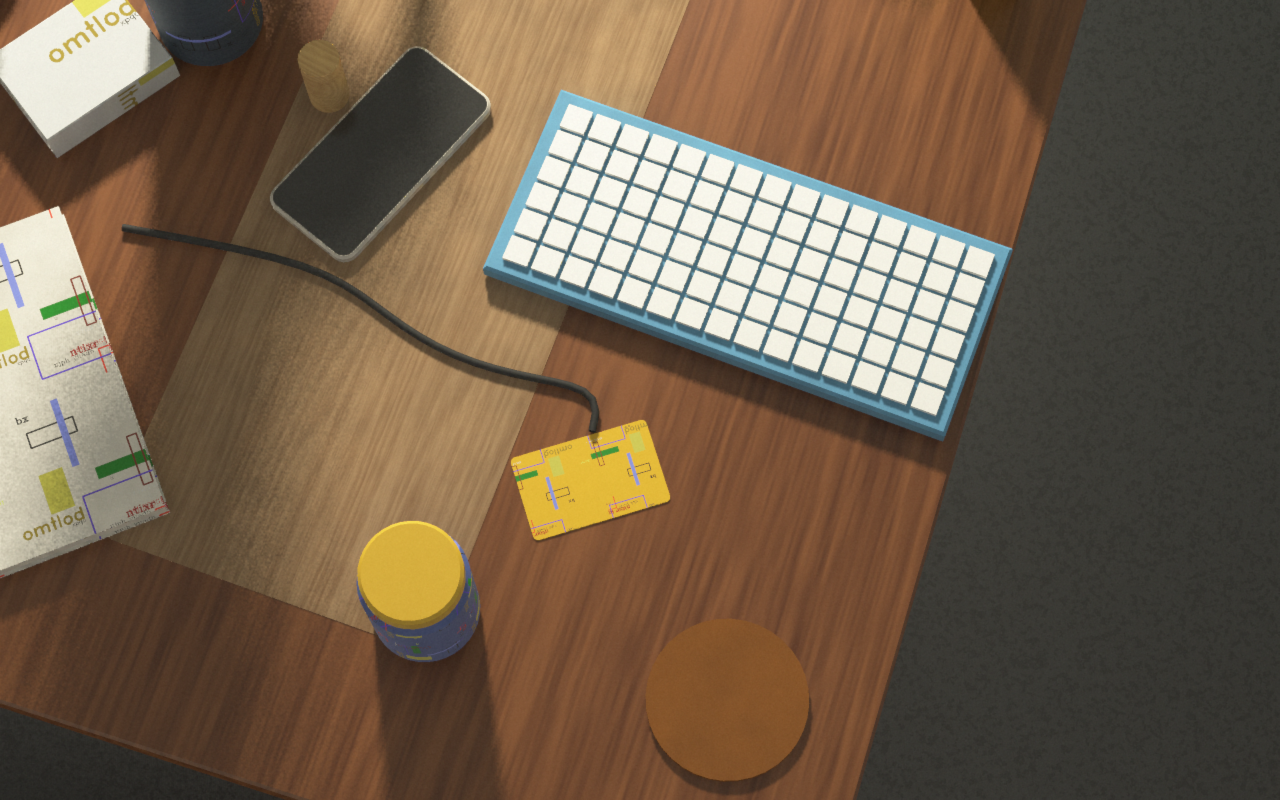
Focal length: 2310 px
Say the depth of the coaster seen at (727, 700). It's roughly 1.35 m from the lens.
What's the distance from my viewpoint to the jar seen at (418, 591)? Around 1.28 m.
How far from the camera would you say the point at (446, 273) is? About 1.44 m from the camera.
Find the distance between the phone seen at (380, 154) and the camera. The camera is 1.46 m from the phone seen at (380, 154).
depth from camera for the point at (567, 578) Maybe 1.38 m.
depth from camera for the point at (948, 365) That's 1.40 m.
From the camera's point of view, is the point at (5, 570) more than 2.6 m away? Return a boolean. false
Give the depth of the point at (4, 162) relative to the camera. 1.47 m or so.
